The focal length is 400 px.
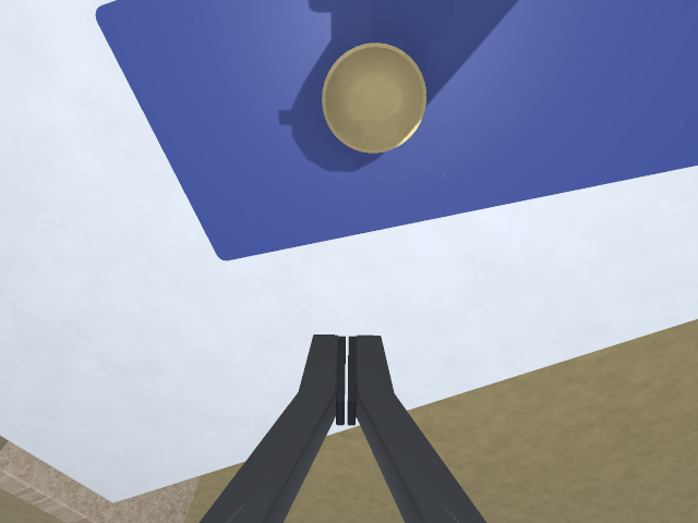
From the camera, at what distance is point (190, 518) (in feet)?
7.210

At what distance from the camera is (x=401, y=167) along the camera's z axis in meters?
0.395

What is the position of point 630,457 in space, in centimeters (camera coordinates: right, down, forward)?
(119.7, 83.1, 169.8)

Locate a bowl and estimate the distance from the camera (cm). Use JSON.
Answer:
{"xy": [374, 97], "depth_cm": 35.7}

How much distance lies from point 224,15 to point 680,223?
1.586ft

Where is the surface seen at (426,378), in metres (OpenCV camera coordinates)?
(0.109, 0.165, 0.561)

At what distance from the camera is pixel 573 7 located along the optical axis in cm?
31.7

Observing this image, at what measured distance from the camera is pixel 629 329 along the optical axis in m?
0.495

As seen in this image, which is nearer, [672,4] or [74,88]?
[672,4]

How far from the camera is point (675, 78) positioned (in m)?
0.341

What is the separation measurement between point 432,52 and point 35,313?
57.7 cm

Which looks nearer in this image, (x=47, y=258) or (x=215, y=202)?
(x=215, y=202)

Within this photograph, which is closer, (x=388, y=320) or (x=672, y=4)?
(x=672, y=4)

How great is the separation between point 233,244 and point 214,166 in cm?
9.2

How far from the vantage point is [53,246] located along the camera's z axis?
46.9 centimetres

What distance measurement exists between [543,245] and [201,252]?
1.262ft

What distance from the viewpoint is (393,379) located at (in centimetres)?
56.6

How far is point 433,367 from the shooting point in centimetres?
54.9
